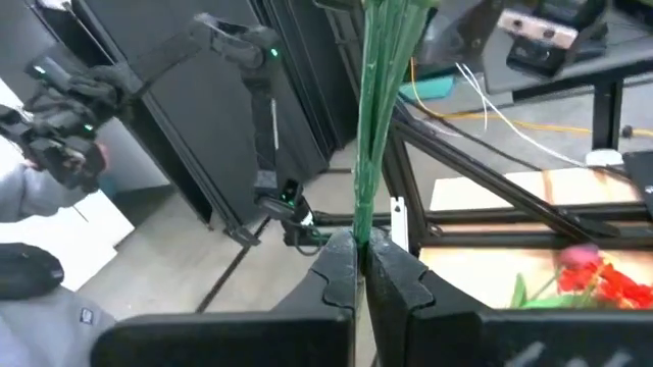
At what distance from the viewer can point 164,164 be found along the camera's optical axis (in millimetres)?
2327

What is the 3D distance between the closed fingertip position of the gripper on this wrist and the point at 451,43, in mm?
149

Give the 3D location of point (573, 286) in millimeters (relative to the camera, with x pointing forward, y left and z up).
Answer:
(381, -281, -121)

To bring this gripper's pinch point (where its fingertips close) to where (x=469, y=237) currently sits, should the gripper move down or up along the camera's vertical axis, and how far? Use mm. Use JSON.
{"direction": "down", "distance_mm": 65}

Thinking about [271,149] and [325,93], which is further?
[325,93]

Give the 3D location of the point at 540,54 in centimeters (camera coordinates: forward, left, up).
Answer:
(22.0, -14.0, 8.7)

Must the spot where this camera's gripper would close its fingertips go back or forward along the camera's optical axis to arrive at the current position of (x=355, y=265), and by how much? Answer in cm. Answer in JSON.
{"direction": "back", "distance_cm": 3.0}

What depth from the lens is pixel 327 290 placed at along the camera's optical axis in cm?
6.5

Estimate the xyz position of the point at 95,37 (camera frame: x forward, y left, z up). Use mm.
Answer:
(1953, 1427, 878)

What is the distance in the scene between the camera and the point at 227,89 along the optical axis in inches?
81.23

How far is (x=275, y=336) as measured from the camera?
0.116ft

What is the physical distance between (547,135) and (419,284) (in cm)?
235.6

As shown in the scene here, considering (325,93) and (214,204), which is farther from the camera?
(325,93)

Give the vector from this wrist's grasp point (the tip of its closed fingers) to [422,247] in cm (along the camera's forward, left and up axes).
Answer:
(43.5, -13.7, -8.7)

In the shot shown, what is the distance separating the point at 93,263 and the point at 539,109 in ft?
12.352

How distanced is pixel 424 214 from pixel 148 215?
355.6 centimetres

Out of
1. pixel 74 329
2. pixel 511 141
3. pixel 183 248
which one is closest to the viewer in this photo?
pixel 74 329

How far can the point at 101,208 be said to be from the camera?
9.800ft

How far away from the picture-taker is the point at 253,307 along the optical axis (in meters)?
1.770

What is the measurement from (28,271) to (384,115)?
65.6 cm

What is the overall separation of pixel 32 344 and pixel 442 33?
0.709m

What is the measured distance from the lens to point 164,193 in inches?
147.13

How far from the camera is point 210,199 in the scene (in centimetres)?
220.3

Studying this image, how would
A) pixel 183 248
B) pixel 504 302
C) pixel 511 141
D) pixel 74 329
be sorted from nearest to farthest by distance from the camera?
pixel 504 302
pixel 74 329
pixel 511 141
pixel 183 248

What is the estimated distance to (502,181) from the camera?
1.405 ft

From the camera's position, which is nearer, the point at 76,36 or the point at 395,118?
the point at 395,118

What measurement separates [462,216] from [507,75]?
47.9 centimetres
